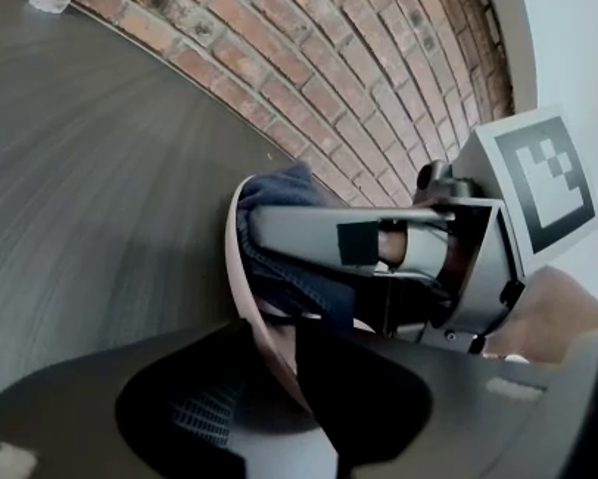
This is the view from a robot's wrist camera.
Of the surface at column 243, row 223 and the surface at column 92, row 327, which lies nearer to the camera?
surface at column 92, row 327

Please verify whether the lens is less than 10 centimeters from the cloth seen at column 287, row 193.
no

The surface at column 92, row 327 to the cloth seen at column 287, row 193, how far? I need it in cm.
12.0

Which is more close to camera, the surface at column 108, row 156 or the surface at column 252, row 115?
surface at column 108, row 156

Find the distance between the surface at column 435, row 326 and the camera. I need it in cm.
9.7

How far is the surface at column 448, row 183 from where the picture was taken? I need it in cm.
10.1

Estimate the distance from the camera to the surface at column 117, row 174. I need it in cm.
11.1

